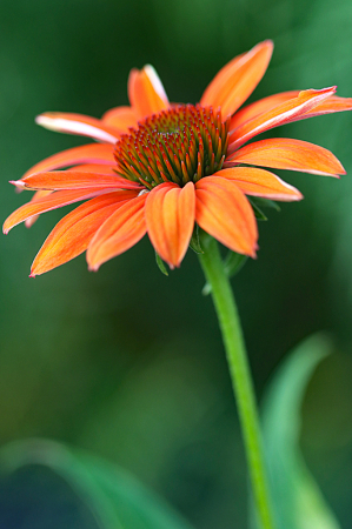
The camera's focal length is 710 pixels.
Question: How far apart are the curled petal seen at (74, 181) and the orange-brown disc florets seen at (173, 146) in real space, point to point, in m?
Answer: 0.028 meters

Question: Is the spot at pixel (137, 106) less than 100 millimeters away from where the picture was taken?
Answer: Nope

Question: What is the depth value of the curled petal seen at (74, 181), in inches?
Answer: 7.4 inches

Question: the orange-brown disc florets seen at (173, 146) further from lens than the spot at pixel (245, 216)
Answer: Yep

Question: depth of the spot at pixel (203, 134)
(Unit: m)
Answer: 0.194 meters

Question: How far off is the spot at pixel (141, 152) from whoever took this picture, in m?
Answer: 0.198 meters

